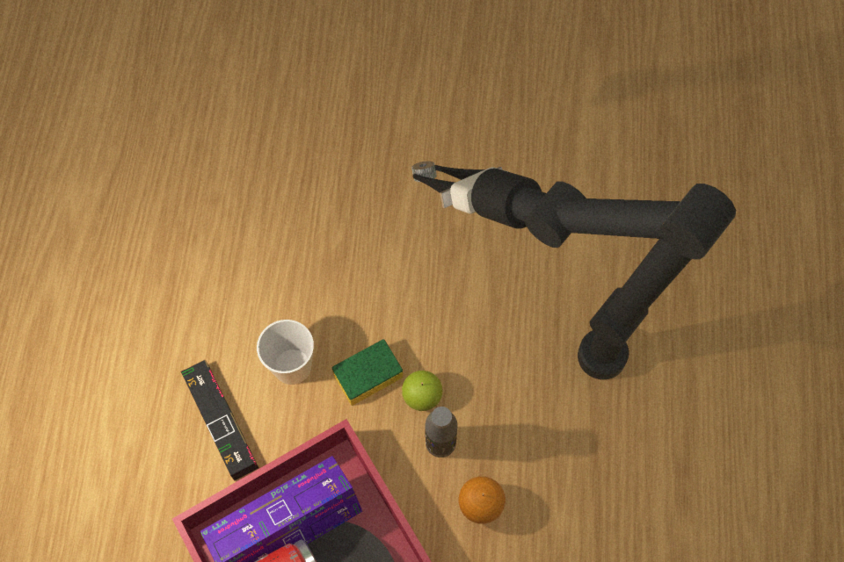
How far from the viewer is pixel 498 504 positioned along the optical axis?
5.532 feet

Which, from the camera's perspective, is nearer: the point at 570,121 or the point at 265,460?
the point at 265,460

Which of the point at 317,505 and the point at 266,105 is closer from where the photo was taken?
the point at 317,505

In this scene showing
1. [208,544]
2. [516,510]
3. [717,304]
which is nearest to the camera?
[208,544]

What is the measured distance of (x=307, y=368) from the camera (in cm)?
176.9

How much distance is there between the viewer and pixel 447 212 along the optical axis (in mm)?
1943

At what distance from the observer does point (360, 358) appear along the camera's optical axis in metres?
1.798

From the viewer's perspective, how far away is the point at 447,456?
5.814ft

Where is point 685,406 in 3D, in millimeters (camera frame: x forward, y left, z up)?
(1803, -427, -203)

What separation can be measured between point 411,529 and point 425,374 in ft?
0.823

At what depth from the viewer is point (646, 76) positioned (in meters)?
2.048

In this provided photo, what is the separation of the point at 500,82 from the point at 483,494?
2.566 feet

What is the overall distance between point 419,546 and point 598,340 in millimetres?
419

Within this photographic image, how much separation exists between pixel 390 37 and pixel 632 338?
28.66 inches

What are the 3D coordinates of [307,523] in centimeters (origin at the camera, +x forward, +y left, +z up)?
(165.2, 17.0, -36.1)

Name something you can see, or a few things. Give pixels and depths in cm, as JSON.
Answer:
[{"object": "box", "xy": [285, 515], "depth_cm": 164.2}]

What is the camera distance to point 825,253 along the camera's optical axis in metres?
1.907

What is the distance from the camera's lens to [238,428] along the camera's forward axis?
1.756m
